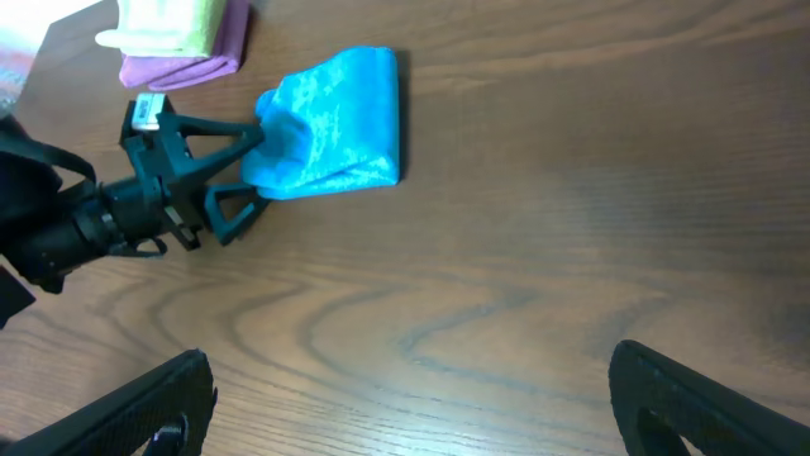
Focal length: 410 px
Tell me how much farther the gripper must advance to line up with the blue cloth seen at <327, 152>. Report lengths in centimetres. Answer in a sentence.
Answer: Along the gripper's pointing direction, the blue cloth seen at <327, 152> lies ahead of the fingertips by 28 cm.
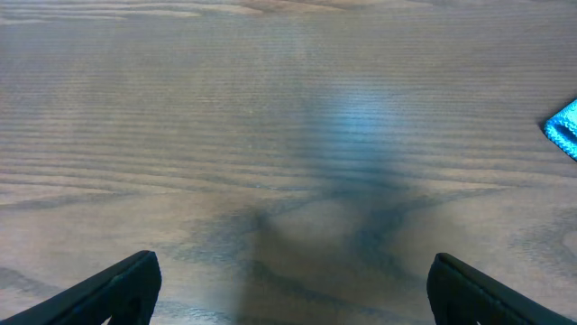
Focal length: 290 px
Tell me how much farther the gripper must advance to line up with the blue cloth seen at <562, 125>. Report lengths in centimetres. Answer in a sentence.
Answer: Along the gripper's pointing direction, the blue cloth seen at <562, 125> lies ahead of the fingertips by 12 cm.
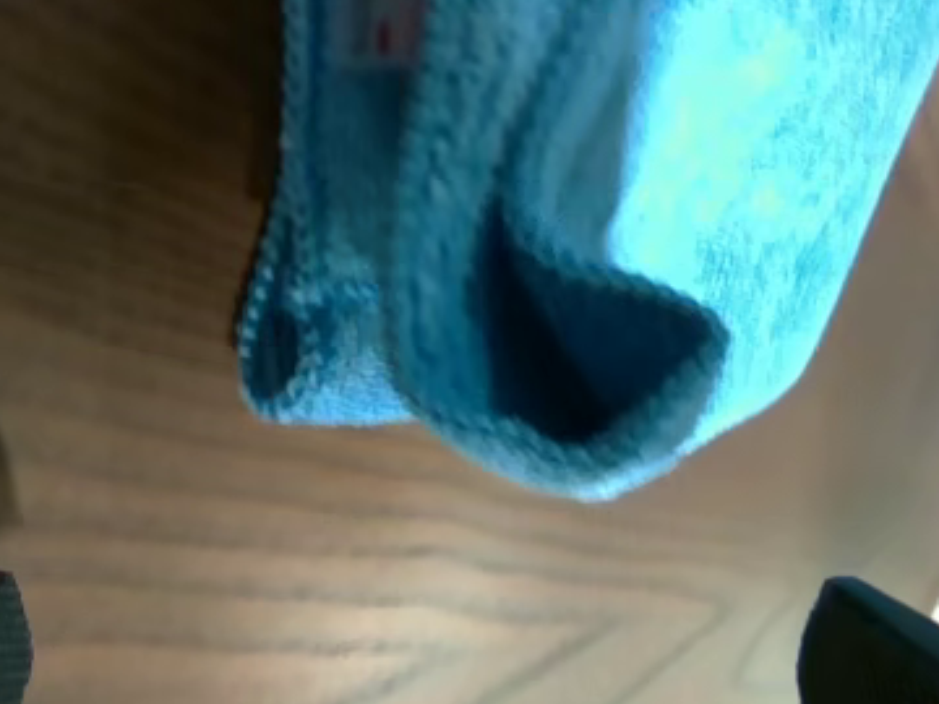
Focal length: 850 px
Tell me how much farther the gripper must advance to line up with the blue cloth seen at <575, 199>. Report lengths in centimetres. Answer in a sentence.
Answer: Along the gripper's pointing direction, the blue cloth seen at <575, 199> lies ahead of the fingertips by 3 cm.
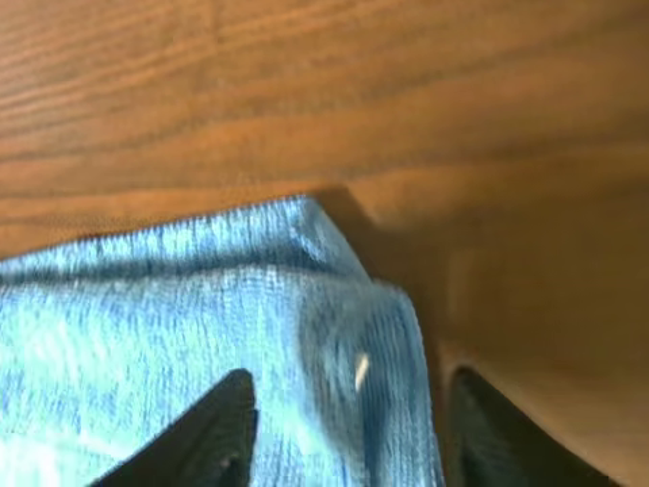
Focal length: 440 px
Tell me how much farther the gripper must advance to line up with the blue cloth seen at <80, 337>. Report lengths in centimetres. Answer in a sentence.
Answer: Along the gripper's pointing direction, the blue cloth seen at <80, 337> lies ahead of the fingertips by 5 cm.
